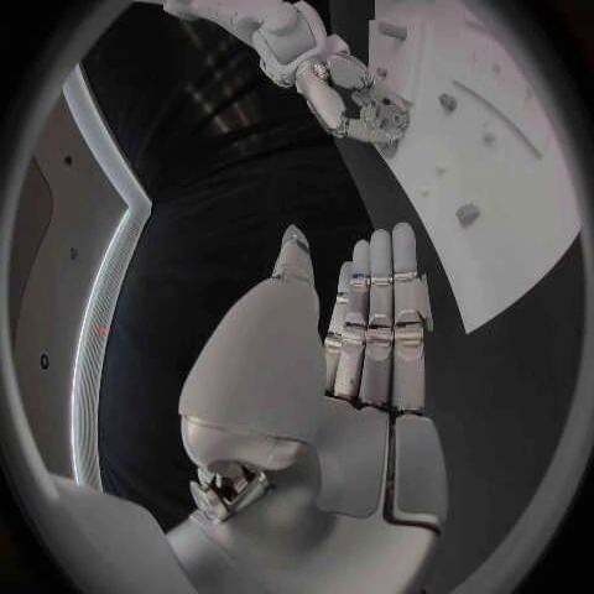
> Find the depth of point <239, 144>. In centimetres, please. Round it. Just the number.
100
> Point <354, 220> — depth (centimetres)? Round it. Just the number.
83
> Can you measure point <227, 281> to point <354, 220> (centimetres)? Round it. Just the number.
68
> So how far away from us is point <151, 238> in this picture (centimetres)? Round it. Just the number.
90
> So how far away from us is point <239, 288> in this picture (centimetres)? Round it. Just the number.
70
